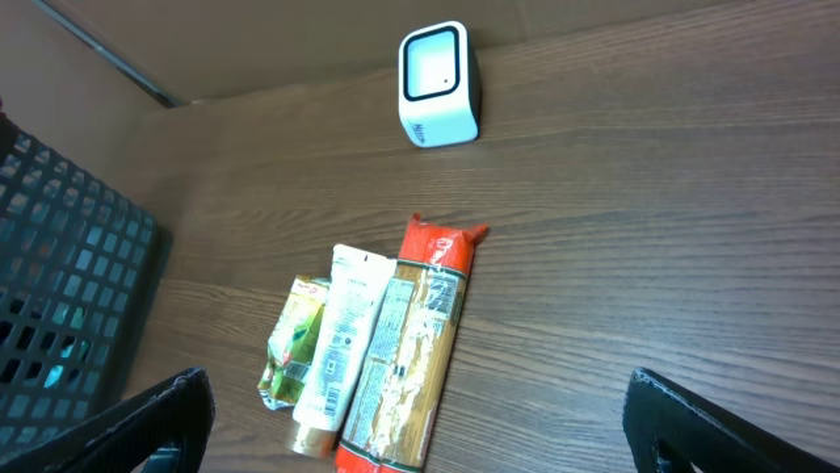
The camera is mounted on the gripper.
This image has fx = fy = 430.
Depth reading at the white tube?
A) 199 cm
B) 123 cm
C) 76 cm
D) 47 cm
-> D) 47 cm
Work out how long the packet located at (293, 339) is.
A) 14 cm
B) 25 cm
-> A) 14 cm
